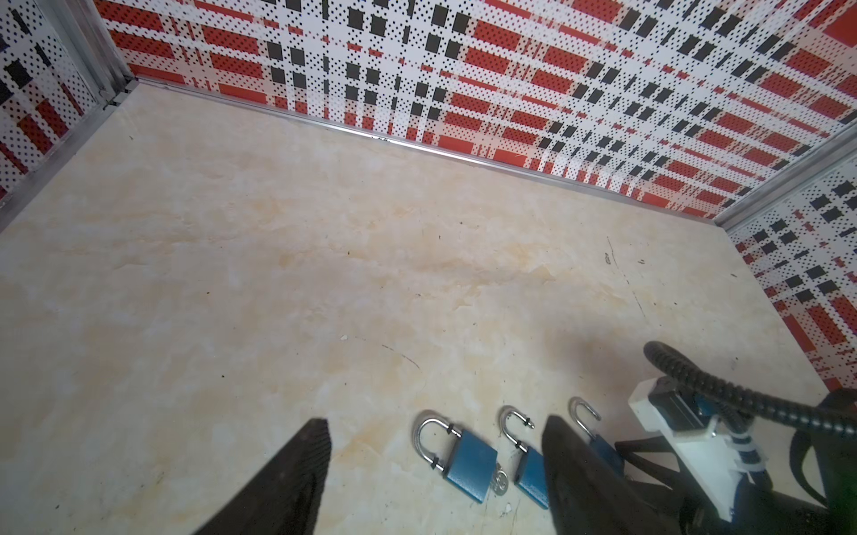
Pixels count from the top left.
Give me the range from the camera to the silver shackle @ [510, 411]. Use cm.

32.9

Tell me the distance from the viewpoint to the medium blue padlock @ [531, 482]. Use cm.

28.8

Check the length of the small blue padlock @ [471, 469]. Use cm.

10.1

